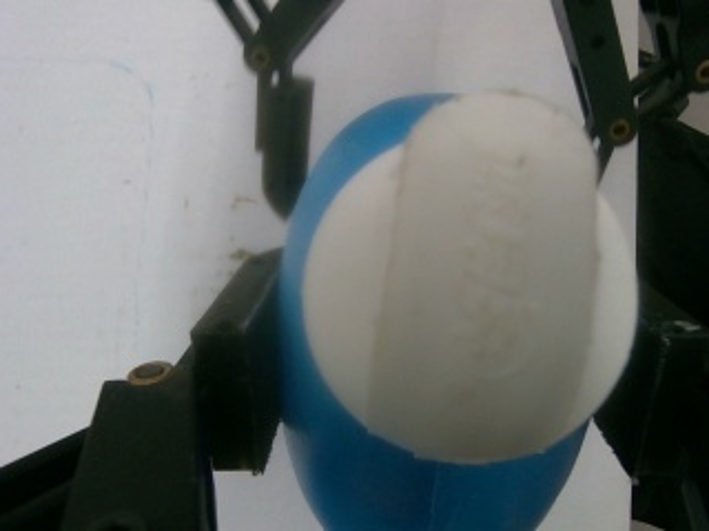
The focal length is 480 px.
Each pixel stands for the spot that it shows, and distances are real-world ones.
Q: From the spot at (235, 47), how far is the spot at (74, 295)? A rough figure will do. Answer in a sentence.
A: My estimate is 18 cm.
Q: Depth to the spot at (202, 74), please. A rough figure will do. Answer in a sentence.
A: I'd estimate 30 cm.
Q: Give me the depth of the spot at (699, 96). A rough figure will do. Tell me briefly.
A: Around 98 cm.
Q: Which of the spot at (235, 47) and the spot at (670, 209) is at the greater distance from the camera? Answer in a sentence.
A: That would be the spot at (670, 209).
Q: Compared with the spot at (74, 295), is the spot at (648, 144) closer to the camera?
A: no
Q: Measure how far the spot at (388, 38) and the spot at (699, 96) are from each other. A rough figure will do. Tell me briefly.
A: Around 101 cm, point to point.
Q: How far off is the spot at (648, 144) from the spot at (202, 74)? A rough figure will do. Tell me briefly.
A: Close to 37 cm.
